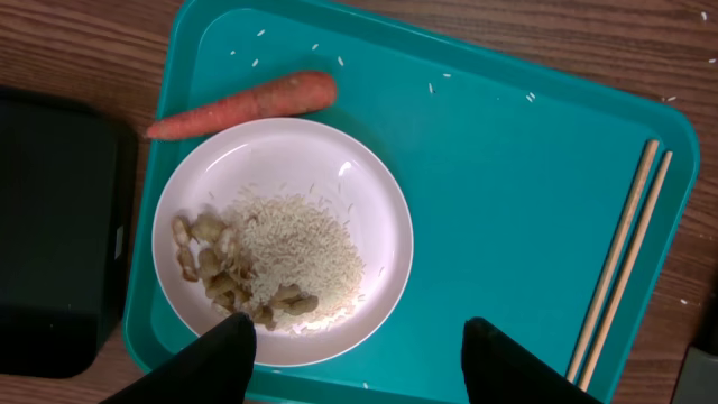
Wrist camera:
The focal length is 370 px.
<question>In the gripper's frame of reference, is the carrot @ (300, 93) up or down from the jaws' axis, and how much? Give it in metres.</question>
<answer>up by 0.032 metres</answer>
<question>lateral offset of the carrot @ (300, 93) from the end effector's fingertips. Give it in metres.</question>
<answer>left by 0.039 metres</answer>
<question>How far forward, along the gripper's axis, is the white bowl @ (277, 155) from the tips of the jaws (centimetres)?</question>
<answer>18.1 centimetres</answer>
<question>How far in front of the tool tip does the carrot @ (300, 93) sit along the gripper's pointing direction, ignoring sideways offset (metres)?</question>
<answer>0.175 metres</answer>
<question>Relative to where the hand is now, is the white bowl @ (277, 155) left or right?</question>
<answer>left</answer>
